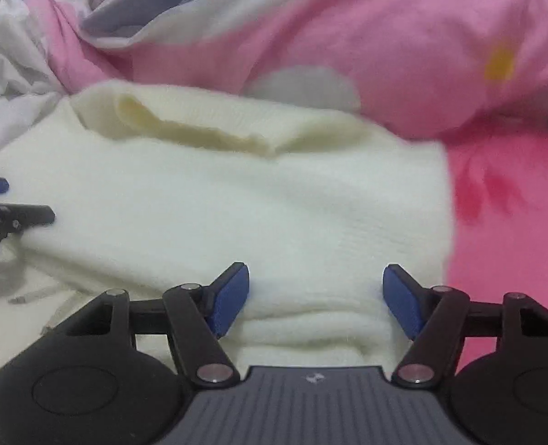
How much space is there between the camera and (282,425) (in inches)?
1.86

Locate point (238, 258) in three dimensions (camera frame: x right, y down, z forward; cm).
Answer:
(-1.7, 1.7, 16.3)

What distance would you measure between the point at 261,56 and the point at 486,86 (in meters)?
0.235

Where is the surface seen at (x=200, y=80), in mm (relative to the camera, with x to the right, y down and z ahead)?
(-70, -128, 288)

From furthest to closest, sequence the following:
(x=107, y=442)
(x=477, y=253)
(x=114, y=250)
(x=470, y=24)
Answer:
(x=470, y=24) > (x=477, y=253) > (x=114, y=250) > (x=107, y=442)

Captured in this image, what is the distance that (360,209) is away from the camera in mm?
187

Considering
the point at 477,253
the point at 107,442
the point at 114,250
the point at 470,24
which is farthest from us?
the point at 470,24

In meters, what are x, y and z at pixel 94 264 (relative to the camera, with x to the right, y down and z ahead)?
(-0.095, 0.023, 0.162)

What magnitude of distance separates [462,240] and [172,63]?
0.291m

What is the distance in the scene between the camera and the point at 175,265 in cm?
15.4

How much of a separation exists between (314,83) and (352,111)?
1.66 inches

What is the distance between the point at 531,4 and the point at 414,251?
35.8cm

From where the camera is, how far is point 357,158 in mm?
240

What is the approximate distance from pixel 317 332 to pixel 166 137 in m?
0.209

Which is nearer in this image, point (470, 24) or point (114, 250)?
point (114, 250)

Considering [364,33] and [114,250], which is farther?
[364,33]

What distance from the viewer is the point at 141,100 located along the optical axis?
0.261 m

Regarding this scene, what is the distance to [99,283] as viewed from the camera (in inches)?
6.43

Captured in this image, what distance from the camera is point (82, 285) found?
0.165 meters

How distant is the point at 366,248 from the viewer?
163 millimetres

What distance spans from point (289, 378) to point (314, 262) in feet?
0.333

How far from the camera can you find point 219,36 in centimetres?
25.8

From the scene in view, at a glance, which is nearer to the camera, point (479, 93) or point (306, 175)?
point (306, 175)
